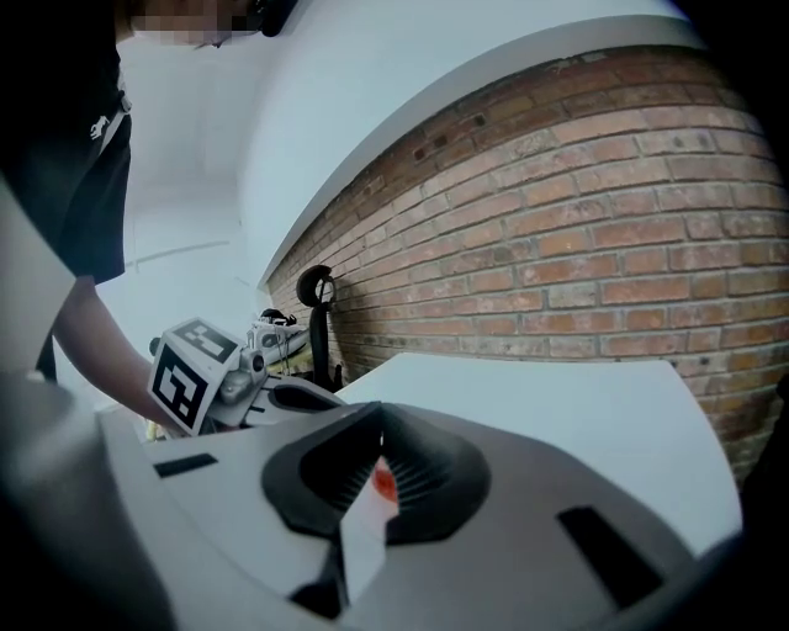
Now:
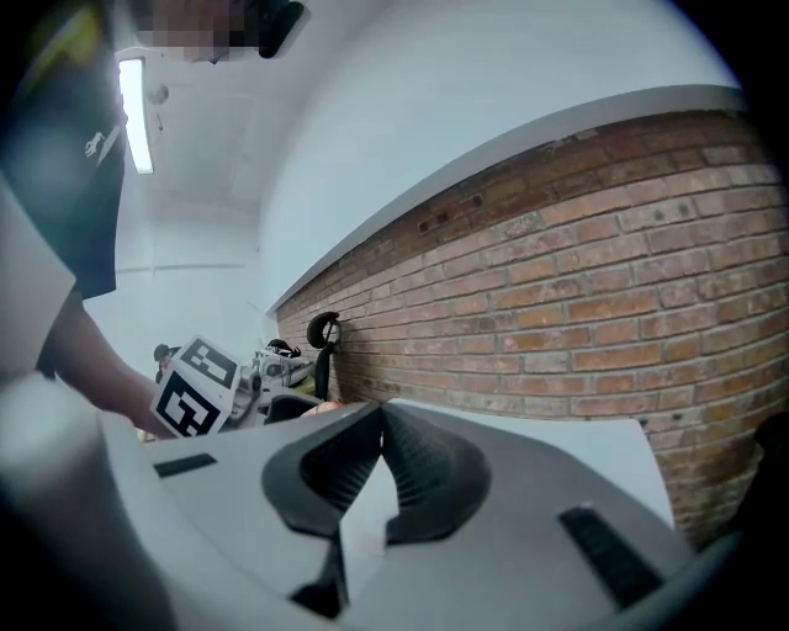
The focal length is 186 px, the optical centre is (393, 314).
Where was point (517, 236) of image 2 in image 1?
[529, 154]
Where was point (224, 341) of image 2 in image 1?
[221, 320]
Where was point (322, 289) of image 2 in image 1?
[310, 247]
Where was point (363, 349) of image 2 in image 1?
[361, 304]
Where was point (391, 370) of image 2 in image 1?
[394, 322]
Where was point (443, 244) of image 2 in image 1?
[444, 170]
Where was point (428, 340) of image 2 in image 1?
[434, 283]
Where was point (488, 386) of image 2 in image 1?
[507, 327]
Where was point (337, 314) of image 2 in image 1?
[328, 269]
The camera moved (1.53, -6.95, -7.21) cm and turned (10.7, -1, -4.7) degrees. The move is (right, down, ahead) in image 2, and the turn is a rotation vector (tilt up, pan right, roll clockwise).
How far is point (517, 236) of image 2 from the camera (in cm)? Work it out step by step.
Match in image 1: (529, 154)
Lens distortion: too large to triangulate
Depth ≈ 39.9 cm
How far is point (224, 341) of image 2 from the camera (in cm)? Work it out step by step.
Match in image 1: (221, 320)
Lens distortion: too large to triangulate
Depth ≈ 168.4 cm
